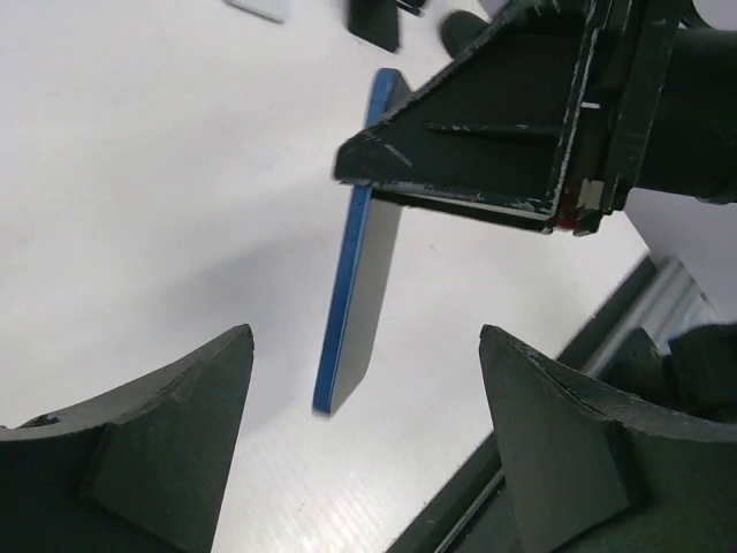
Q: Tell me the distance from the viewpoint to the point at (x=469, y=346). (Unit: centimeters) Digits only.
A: 43
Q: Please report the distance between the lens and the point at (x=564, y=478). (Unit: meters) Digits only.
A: 0.09
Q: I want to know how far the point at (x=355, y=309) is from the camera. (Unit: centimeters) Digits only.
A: 19
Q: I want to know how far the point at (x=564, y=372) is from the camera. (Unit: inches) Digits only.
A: 4
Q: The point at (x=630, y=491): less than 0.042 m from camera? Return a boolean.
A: false
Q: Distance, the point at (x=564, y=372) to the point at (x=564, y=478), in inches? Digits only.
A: 1
